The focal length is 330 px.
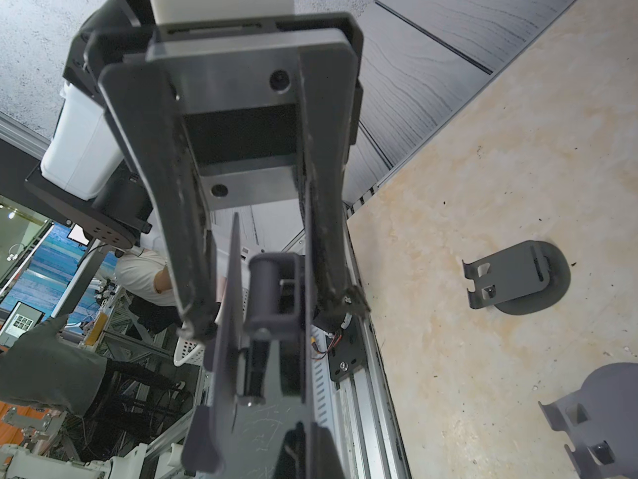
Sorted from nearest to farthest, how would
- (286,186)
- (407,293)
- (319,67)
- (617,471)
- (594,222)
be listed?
1. (319,67)
2. (286,186)
3. (617,471)
4. (594,222)
5. (407,293)

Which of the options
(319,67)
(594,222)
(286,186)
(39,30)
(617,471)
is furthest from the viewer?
(39,30)

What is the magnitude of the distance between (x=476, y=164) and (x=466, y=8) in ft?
0.849

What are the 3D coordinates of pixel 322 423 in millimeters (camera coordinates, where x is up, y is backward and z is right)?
(-257, -494, 4)

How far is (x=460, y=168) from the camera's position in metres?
0.531

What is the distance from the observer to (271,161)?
0.129m

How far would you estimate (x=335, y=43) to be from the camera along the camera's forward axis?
9.0cm

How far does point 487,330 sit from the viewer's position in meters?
0.383

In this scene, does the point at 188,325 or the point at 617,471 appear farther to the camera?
the point at 617,471

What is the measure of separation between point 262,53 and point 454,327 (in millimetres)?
402

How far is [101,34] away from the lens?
0.312ft

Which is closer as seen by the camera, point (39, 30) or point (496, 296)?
point (496, 296)

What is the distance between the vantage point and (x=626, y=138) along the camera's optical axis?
1.210 ft

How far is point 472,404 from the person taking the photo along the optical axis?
1.180 feet

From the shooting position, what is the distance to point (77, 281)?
2.634 feet

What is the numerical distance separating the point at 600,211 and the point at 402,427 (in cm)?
31.2

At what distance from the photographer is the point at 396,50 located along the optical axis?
593 millimetres

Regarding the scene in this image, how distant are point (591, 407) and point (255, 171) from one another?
0.325m

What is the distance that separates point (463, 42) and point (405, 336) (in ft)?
1.584

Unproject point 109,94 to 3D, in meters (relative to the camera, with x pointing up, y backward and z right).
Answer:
(0.034, -0.083, -0.053)

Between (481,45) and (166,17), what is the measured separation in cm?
65.2

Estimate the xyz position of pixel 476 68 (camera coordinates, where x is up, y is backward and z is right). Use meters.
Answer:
(0.289, -0.620, 0.286)

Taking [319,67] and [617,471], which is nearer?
[319,67]
